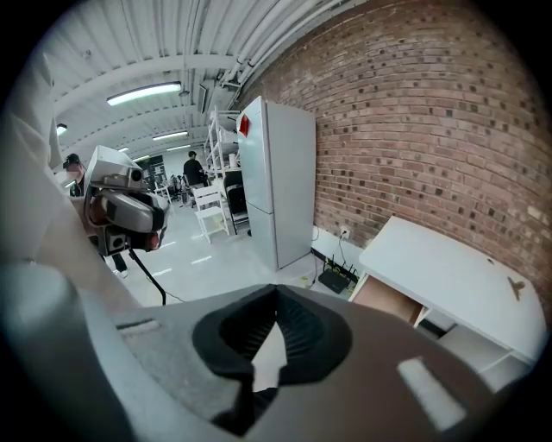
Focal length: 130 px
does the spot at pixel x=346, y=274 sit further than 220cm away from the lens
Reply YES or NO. NO
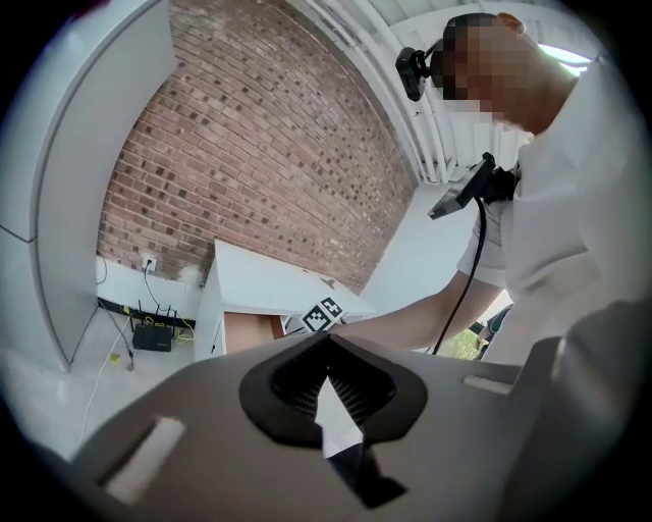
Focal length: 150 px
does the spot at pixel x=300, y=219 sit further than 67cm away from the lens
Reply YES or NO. YES
